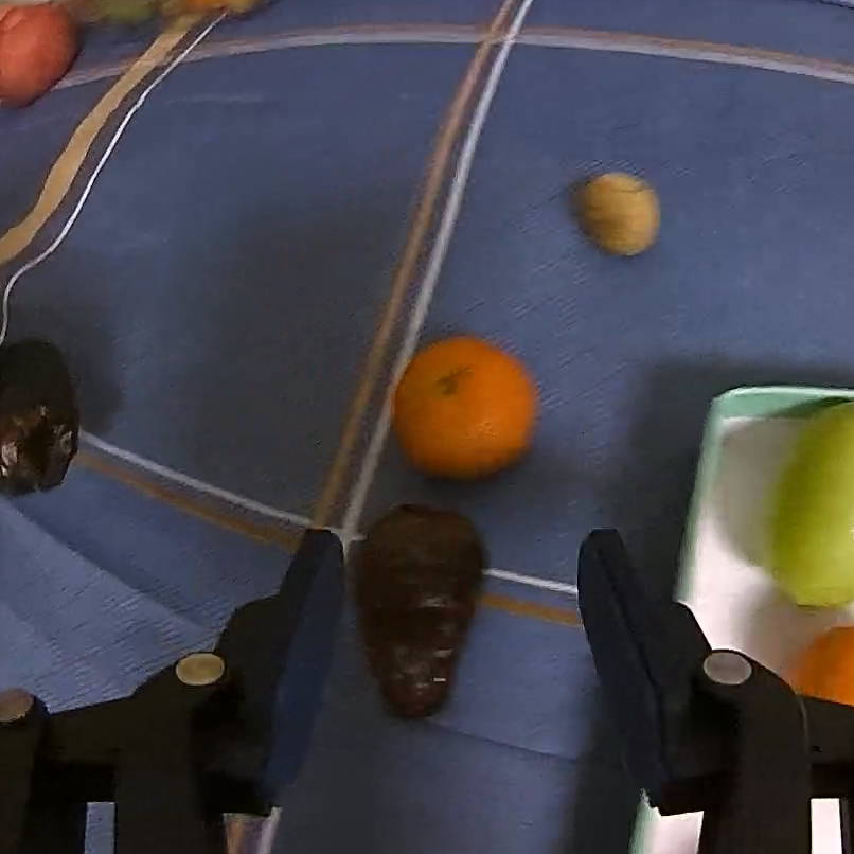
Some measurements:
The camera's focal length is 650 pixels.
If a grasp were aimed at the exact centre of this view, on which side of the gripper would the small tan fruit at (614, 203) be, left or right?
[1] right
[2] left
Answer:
[1] right
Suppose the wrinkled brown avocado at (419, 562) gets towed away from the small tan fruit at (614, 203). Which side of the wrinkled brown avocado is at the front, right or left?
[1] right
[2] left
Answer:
[2] left
